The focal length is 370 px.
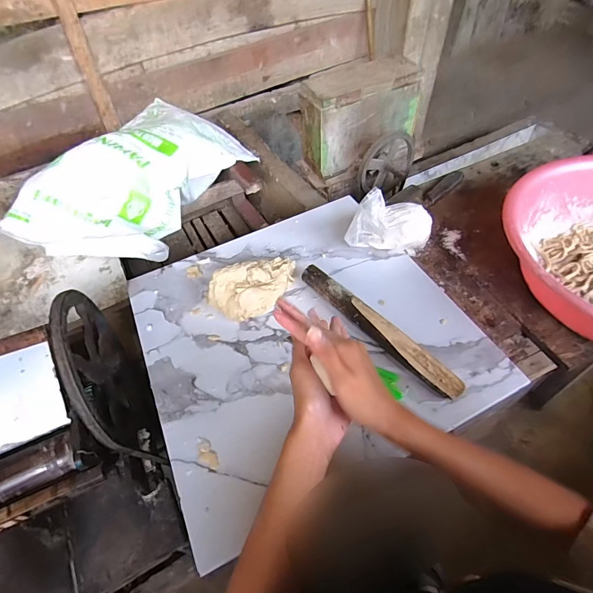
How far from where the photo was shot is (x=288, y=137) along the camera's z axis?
5.907 feet

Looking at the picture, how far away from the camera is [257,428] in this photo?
518 mm

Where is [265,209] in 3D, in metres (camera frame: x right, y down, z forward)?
(-0.117, -0.333, 1.388)

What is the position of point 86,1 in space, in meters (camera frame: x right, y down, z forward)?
(-0.668, -0.937, 1.150)

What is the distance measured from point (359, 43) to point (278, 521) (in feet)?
6.756

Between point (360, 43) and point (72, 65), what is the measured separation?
127.8cm

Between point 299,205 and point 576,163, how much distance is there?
70.8 cm

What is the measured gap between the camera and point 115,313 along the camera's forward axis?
0.961m

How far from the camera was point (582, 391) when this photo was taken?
1386 mm

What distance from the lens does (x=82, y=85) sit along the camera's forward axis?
4.228 ft

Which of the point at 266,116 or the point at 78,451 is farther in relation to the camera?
the point at 266,116

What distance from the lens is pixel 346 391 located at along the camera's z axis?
0.318 metres

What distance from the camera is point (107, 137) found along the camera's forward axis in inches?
41.13

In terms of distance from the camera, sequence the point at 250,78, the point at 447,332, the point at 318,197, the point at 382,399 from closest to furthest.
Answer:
the point at 382,399, the point at 447,332, the point at 318,197, the point at 250,78

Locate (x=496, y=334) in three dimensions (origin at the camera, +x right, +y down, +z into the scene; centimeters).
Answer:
(32.0, 6.0, 59.1)

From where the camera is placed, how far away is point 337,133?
40.52 inches

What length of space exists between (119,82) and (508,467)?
5.323 ft

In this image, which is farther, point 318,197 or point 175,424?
point 318,197

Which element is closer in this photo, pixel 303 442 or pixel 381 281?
pixel 303 442

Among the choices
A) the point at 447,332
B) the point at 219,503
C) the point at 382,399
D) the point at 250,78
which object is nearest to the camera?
the point at 382,399

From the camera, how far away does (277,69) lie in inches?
64.60

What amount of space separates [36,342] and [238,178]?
2.440 feet

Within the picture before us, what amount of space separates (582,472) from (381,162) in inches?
51.80
